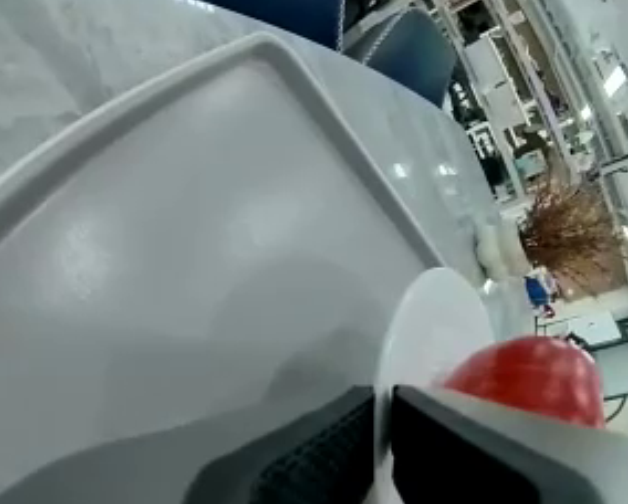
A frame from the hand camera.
Which is closest to the camera between pixel [127, 184] and pixel [438, 124]? Tell me briefly.

pixel [127, 184]

Judging from the image, how far is pixel [82, 308] from the tray located at [98, 266]? Tell me briefly.

Roughly 1.6 cm in a straight line.

Judging from the image, how far is pixel [169, 363] from pixel [377, 215]? Tell me briefly.

About 19.3 cm.

So how far away from us is the tray located at [98, 266] in this picture? Tell me briefly.

About 11.3 cm.

Which is farther from the spot the photo was taken from, pixel [328, 370] or pixel [82, 308]? Tell me briefly.

Pixel [328, 370], it's more distant.

what's the gap in depth from pixel [169, 363] to pixel [377, 215]
Tell me briefly.

Around 14.4 cm deeper.

So is pixel [228, 319] further from the camera than 30 cm, would you say? (Y/N)

N

